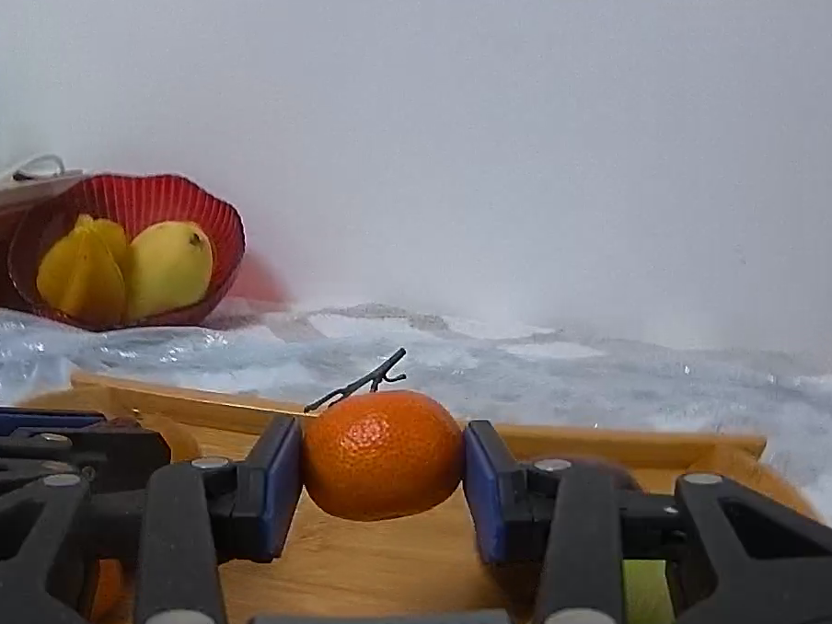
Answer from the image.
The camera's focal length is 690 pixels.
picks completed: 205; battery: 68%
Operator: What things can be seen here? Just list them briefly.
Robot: Gripper, orange citrus fruit with a twig, wooden tray, red bowl, yellow fruit, clear plastic sheet, pale wall.
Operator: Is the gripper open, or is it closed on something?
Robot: It is closed on an orange fruit.
Operator: Can I get the width of the tangerine at (x=381, y=457)?
Robot: Maybe 33mm.
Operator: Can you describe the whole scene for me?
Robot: A wooden tray sits in front of a plain pale wall, with crinkled clear plastic spread behind it. A dark gripper with blue pads is in the foreground with an orange citrus fruit between its jaws, and other round items are partly hidden behind it. At the back left, a red ribbed bowl contains yellow fruit.
Operator: Let me know the depth of the tangerine at (x=381, y=457).
Robot: It's about 129mm away.
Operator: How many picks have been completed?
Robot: 205 picks have been completed.
